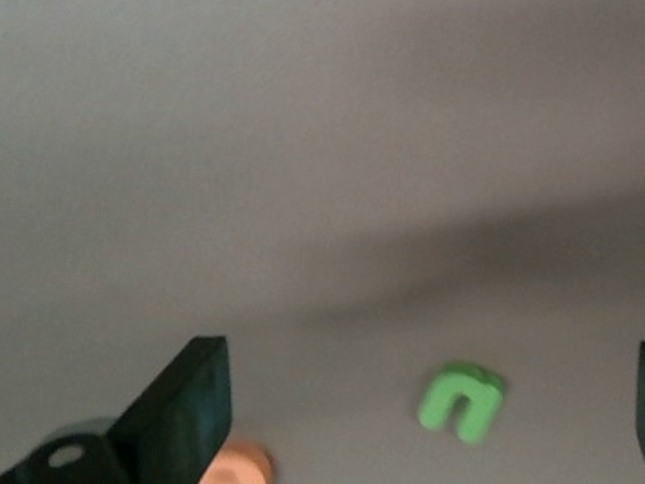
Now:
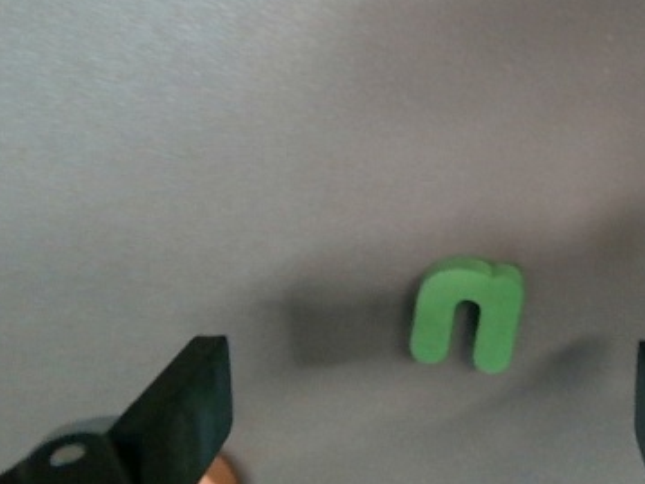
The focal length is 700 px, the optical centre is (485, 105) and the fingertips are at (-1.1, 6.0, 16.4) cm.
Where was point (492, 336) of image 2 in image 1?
[475, 420]
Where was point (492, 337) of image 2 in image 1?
[476, 421]
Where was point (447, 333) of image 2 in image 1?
[445, 412]
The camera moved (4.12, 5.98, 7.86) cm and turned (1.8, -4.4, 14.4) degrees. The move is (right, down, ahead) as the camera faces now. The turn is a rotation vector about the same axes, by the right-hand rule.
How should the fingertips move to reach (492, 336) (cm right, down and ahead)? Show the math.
Match in image 1: (475, 420)
Lens distortion: small
Without the rotation = (475, 420) rotated by (-1.8, 4.4, -14.4) degrees = (612, 434)
Shift in x = 612 - 492 = 120 px
Pixels from centre = 612 - 485 = 127 px
Depth = (focal length * move right - pixels from centre * move ahead) / shift = (700 * 4.12 - 127 * 7.86) / 120 = (2884 - 998.22) / 120 = 1885.78 / 120 = 15.7 cm
Right of the camera = (x - centre x) * depth / focal length = (492 - 485) * 15.7 / 700 = 0.2 cm
Down from the camera = (y - centre y) * depth / focal length = (336 - 105) * 15.7 / 700 = 5.2 cm
From the fingertips = (right, down, depth) - fingertips = (0.2, 5.2, 15.7) - (-1.1, 6.0, 16.4) = (1.3, -0.8, -0.7) cm
Between the fingers? yes
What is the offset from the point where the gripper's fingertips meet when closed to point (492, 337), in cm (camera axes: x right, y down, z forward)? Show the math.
Match in image 1: (476, 421)
Lens distortion: small
Without the rotation = (476, 421) rotated by (-1.8, 4.4, -14.4) degrees = (613, 435)
Shift in x = 613 - 492 = 121 px
Pixels from centre = 613 - 485 = 128 px
Depth = (focal length * move right - pixels from centre * move ahead) / shift = (700 * 4.12 - 128 * 7.86) / 121 = (2884 - 1006.08) / 121 = 1877.92 / 121 = 15.5 cm
Right of the camera = (x - centre x) * depth / focal length = (492 - 485) * 15.5 / 700 = 0.2 cm
Down from the camera = (y - centre y) * depth / focal length = (337 - 105) * 15.5 / 700 = 5.1 cm
From the fingertips = (right, down, depth) - fingertips = (0.2, 5.1, 15.5) - (-1.1, 6.0, 16.4) = (1.3, -0.9, -0.9) cm
Between the fingers? yes
